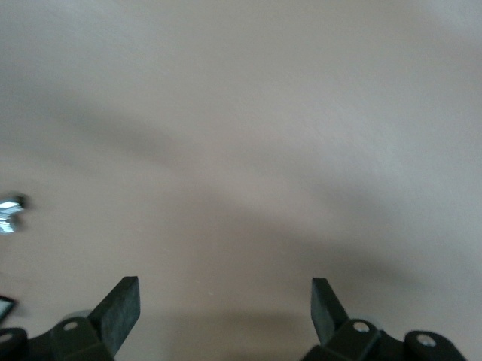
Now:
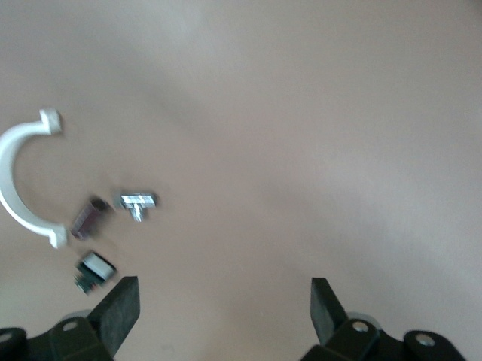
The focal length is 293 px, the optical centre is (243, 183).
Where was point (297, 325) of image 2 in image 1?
[256, 293]
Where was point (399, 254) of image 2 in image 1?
[345, 176]
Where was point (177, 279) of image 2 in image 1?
[96, 288]
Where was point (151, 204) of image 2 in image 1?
[17, 207]
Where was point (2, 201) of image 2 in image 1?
out of view
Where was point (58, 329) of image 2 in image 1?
on the gripper
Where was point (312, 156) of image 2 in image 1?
[200, 85]
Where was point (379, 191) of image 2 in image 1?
[297, 106]
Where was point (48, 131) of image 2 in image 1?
out of view
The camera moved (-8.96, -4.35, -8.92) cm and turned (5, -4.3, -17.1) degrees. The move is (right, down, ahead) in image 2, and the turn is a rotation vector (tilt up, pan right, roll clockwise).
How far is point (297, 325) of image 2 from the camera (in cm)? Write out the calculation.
In image 1: (256, 293)
Lens distortion: small
With the camera's turn undone = (256, 293) rotated by (-5, 4.3, 17.1) degrees = (240, 325)
Parallax in x = 240 - 297 = -57 px
Pixels from centre = 240 - 243 = -3 px
Depth = (focal length * move right - pixels from centre * move ahead) / parallax = (293 * (-8.96) - (-3) * (-8.92)) / (-57) = (-2625.28 - 26.76) / (-57) = -2652.04 / (-57) = 46.5 cm
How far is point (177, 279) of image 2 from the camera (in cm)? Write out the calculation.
In image 1: (96, 288)
Lens distortion: small
With the camera's turn undone = (96, 288) rotated by (-5, 4.3, 17.1) degrees = (91, 268)
Parallax in x = 91 - 177 = -86 px
Pixels from centre = 91 - 243 = -152 px
Depth = (focal length * move right - pixels from centre * move ahead) / parallax = (293 * (-8.96) - (-152) * (-8.92)) / (-86) = (-2625.28 - 1355.84) / (-86) = -3981.12 / (-86) = 46.3 cm
